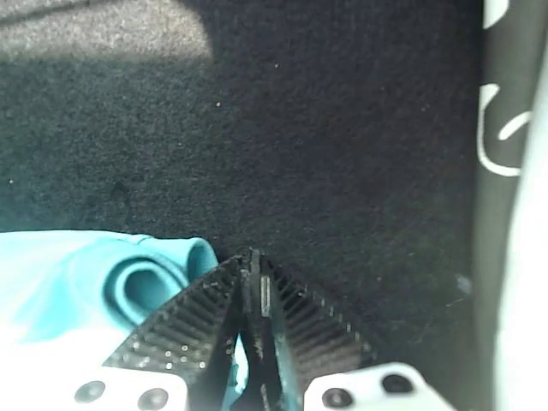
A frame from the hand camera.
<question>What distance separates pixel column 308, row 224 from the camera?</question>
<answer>It's 14 cm away.</answer>
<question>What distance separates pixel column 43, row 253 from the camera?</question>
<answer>It's 14 cm away.</answer>
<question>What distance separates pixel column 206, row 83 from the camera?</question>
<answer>It's 14 cm away.</answer>
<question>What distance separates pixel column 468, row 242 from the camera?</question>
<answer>It's 14 cm away.</answer>
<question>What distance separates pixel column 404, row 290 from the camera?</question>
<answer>It's 15 cm away.</answer>
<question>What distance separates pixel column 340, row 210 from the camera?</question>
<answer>It's 14 cm away.</answer>
